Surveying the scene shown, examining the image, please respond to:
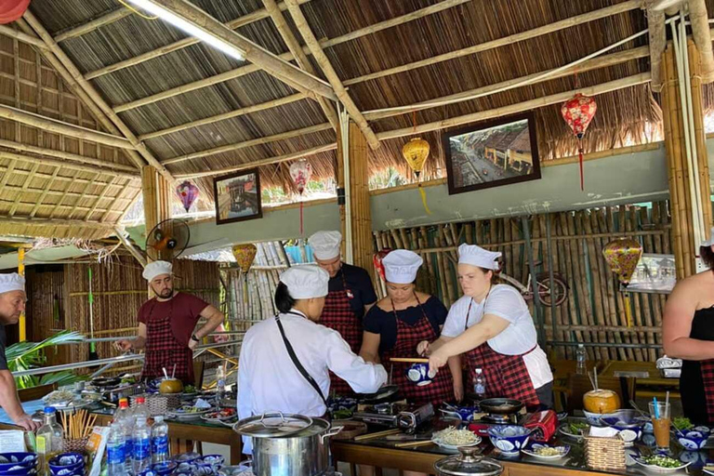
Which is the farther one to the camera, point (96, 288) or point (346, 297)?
point (96, 288)

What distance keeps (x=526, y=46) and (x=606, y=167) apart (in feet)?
4.12

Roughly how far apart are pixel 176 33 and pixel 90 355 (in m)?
6.50

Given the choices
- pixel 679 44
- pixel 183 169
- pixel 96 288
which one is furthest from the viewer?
pixel 96 288

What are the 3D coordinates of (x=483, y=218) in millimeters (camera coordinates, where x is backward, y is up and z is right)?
(-5273, 190, 1204)

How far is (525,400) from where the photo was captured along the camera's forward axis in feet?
9.25

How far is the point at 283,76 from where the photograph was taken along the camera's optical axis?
480cm

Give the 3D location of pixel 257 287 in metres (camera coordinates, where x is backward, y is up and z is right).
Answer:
(-9.79, -0.88, -1.76)

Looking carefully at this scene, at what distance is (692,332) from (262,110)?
483 cm

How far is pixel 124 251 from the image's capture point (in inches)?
396

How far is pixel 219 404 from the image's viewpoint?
3166mm

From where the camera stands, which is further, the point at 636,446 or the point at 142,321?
the point at 142,321

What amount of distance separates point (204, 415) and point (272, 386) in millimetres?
880

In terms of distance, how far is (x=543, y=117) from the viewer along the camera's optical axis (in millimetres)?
5402

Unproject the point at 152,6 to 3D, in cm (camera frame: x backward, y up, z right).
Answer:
(-346, 144, -127)

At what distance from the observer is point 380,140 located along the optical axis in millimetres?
6051

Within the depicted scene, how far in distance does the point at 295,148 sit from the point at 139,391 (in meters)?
3.63

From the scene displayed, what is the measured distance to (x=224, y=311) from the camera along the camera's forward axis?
10.5 meters

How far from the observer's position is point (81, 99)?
6754mm

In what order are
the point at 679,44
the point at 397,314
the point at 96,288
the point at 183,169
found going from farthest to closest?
the point at 96,288 → the point at 183,169 → the point at 679,44 → the point at 397,314

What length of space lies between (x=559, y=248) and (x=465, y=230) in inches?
43.9

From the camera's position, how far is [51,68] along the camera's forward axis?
21.7 feet

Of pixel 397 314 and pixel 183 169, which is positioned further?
pixel 183 169
